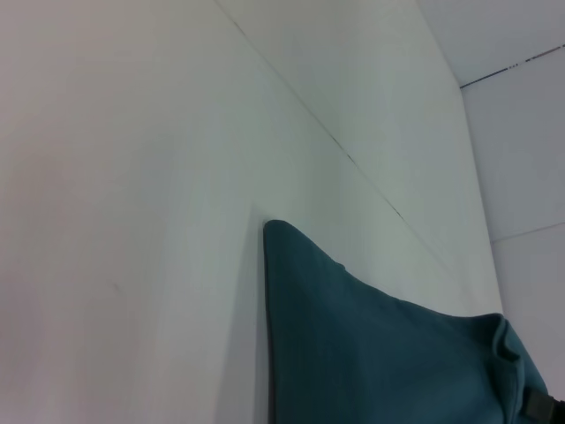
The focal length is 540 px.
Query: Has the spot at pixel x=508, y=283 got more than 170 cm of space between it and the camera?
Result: No.
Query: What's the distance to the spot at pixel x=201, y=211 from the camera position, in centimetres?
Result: Approximately 28.8 cm.
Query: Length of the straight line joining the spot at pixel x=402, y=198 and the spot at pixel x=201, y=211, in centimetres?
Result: Looks like 36.9 cm.
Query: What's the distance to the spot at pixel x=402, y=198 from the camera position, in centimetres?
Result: Estimated at 60.8 cm.
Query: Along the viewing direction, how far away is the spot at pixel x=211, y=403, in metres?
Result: That's 0.254 m.
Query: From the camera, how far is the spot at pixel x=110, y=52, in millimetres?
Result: 264 mm or so.
